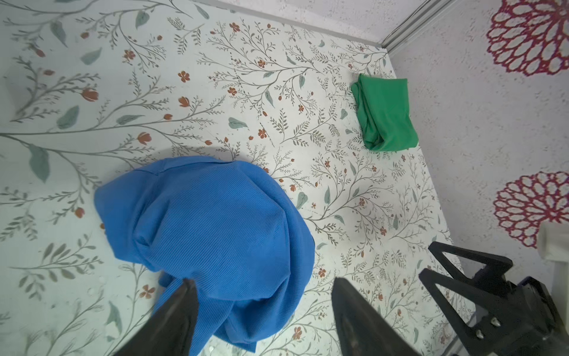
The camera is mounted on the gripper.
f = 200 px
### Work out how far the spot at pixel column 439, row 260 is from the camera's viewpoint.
0.296 metres

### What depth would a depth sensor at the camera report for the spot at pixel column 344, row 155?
0.416 metres

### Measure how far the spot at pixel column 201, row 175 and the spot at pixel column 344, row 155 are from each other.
0.303 metres

